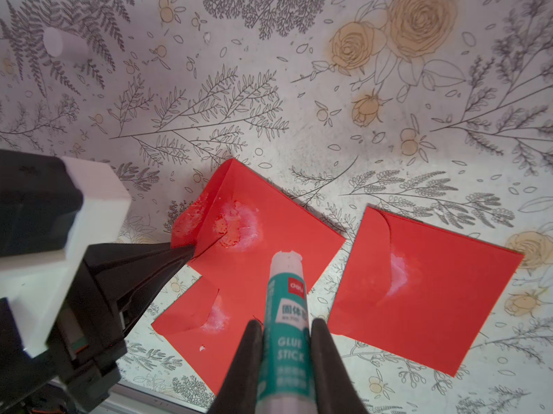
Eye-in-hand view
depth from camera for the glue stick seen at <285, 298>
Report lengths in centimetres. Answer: 8.6 centimetres
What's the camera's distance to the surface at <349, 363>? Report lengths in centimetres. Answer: 21.3 centimetres
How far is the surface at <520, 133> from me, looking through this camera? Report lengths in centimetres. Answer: 13.8 centimetres
